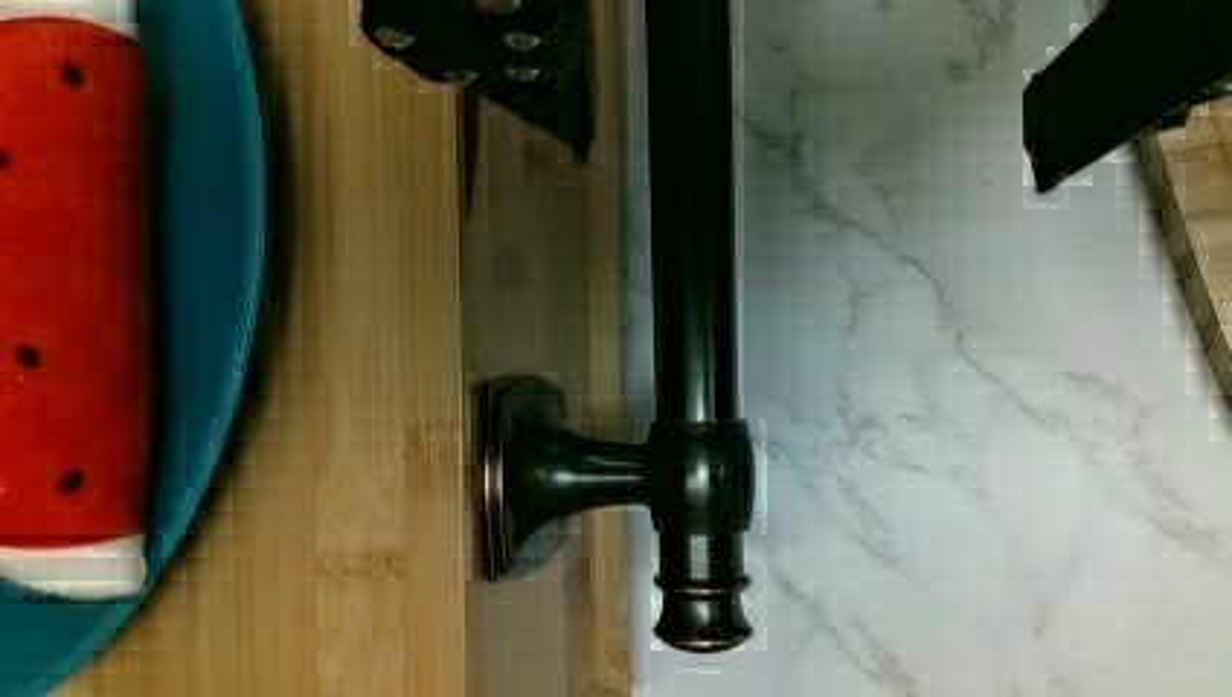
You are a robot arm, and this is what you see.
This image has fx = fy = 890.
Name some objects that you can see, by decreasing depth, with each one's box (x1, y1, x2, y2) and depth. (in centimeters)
- wooden board: [58, 0, 628, 697], 20.4 cm
- blue plate: [0, 0, 267, 697], 19.5 cm
- red watermelon toy: [0, 17, 151, 598], 17.7 cm

